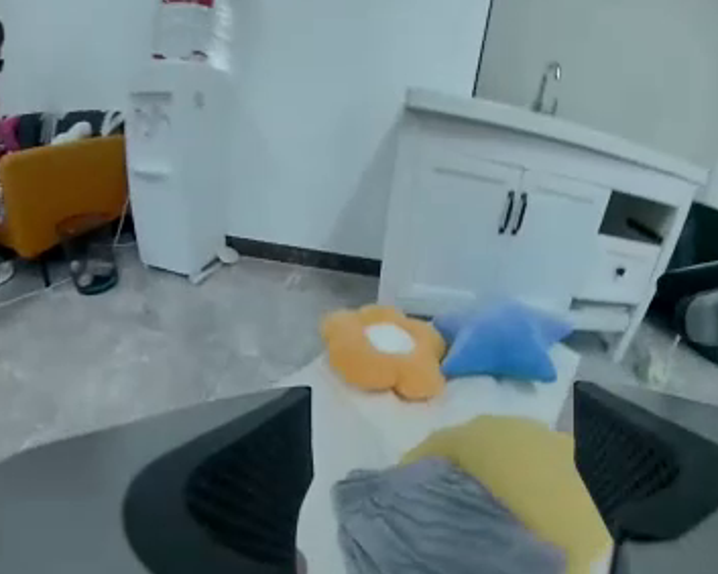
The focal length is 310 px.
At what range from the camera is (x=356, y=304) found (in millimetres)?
1277

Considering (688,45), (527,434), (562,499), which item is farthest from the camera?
(688,45)

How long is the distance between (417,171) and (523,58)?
33.88 inches

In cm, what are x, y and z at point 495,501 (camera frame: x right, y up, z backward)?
(18.0, -33.3, -39.3)

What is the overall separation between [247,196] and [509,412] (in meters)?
1.322

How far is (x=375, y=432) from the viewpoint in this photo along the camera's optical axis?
561mm

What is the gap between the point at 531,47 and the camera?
899 mm

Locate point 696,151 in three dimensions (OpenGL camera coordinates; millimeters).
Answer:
(1740, 676, -870)

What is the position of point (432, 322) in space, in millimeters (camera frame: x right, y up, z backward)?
(200, -103, -848)

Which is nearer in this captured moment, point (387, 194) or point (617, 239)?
point (617, 239)

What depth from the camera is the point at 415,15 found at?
2.855ft

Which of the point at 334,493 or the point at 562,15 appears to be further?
the point at 562,15

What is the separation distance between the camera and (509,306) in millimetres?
689

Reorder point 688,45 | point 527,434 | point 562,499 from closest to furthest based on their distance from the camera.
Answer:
1. point 562,499
2. point 527,434
3. point 688,45

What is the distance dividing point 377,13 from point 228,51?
0.633m

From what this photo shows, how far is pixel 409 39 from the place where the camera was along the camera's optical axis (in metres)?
0.924

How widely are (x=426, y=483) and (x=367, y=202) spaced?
108.0 centimetres

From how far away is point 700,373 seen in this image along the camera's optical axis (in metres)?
0.784

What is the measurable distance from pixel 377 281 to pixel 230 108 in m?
0.993

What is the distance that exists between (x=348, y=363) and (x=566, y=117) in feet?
4.376

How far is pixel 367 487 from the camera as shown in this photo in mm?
441

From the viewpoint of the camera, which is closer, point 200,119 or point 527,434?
point 527,434

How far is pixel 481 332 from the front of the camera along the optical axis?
664 millimetres
